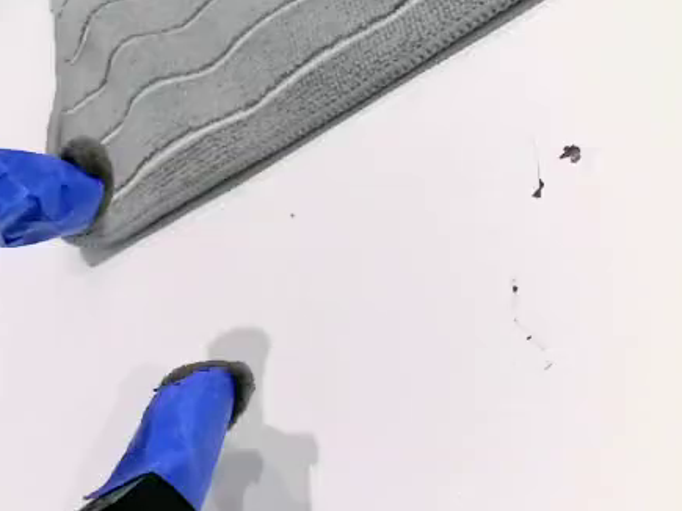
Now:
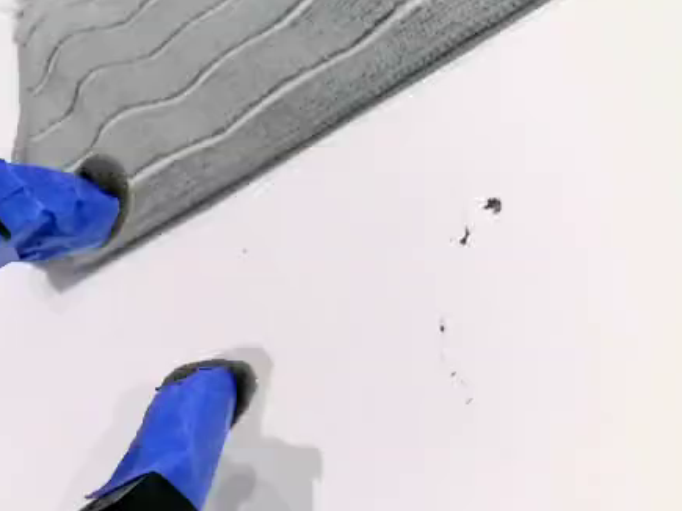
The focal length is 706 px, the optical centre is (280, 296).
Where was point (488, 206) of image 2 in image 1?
[565, 154]
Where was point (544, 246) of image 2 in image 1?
[638, 197]
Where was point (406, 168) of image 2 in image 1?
[467, 114]
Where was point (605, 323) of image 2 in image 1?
out of view
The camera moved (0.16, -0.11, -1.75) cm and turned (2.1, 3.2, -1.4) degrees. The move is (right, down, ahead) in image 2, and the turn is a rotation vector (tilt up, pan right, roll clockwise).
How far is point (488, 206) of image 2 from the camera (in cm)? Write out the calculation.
In image 1: (565, 154)
Lens distortion: small
Corrected for the turn = (565, 154) rotated by (-2.1, -3.2, 1.4) degrees = (521, 190)
Disparity in x = 521 - 488 = 33 px
Pixels from centre = 521 - 280 = 241 px
Depth = (focal length × move right - pixels from centre × move ahead) / disparity = (706 × 0.16 - 241 × (-1.75)) / 33 = (112.96 - (-421.75)) / 33 = 534.71 / 33 = 16.2 cm
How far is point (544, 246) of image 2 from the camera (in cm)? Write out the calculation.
In image 1: (638, 197)
Lens distortion: small
Corrected for the turn = (638, 197) rotated by (-2.1, -3.2, 1.4) degrees = (590, 234)
Disparity in x = 590 - 544 = 46 px
Pixels from centre = 590 - 280 = 310 px
Depth = (focal length × move right - pixels from centre × move ahead) / disparity = (706 × 0.16 - 310 × (-1.75)) / 46 = (112.96 - (-542.5)) / 46 = 655.46 / 46 = 14.2 cm
